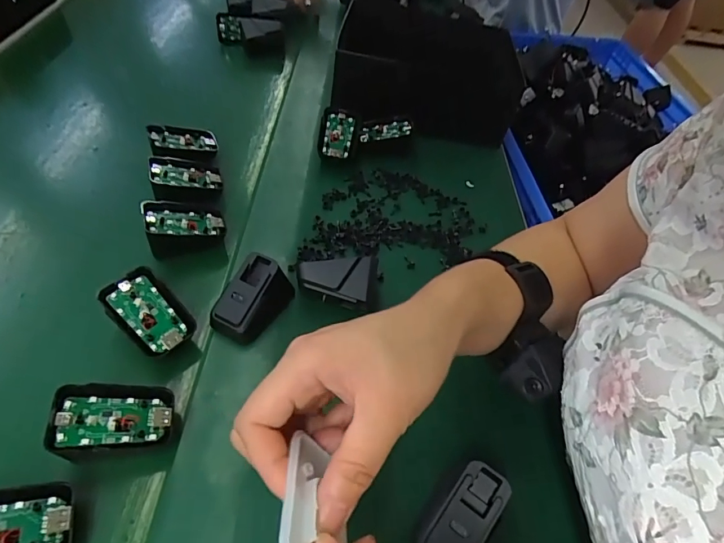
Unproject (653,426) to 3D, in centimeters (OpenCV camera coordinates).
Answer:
(11.8, 6.3, 18.1)

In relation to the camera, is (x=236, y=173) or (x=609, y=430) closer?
(x=609, y=430)

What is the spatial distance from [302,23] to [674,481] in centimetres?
75.2

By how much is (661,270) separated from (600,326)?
0.042 meters

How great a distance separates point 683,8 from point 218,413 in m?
1.967

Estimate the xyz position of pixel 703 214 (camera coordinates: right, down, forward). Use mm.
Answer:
(159, -27, 208)

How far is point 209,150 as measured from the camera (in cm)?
48.3

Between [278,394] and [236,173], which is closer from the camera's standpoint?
[278,394]

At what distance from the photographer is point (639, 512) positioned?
175mm

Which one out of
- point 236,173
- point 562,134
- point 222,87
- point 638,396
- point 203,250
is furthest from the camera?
point 222,87

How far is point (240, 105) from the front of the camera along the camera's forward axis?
811 millimetres

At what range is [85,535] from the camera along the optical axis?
27.0 centimetres

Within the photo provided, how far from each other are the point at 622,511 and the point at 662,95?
811 millimetres

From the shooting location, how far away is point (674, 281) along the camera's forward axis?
0.204 metres

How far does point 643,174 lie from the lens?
0.274 metres

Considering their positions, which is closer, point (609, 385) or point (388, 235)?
point (609, 385)

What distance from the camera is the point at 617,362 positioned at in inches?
8.03

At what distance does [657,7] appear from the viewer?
4.895 feet

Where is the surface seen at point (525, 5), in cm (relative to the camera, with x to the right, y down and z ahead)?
(31.9, -51.8, 87.1)

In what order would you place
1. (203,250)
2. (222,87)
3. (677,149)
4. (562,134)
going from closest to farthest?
(677,149)
(203,250)
(562,134)
(222,87)

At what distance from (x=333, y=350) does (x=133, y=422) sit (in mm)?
173

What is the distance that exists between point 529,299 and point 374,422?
0.469 ft

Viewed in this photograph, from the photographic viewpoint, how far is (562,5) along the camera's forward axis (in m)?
0.901
